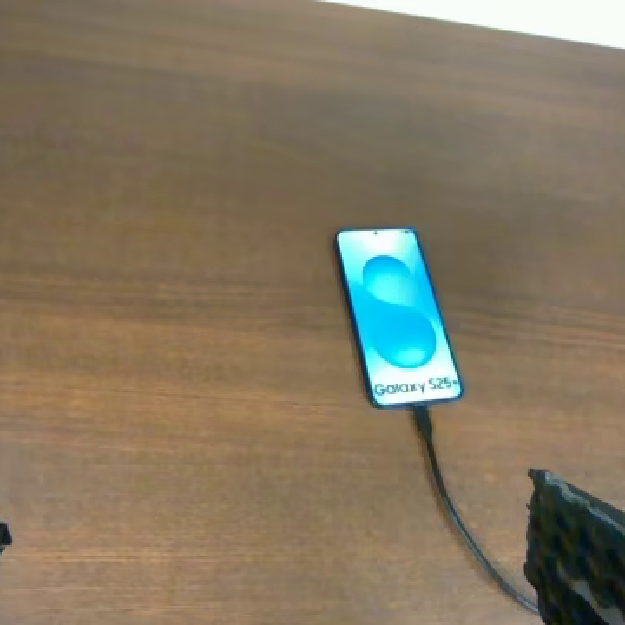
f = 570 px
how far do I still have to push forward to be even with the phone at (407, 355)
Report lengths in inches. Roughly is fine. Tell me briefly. Roughly 12 in ahead of the tips.
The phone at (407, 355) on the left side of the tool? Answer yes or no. No
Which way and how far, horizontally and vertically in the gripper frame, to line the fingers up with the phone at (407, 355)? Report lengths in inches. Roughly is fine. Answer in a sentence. Move the gripper 4 in to the right and 6 in down.
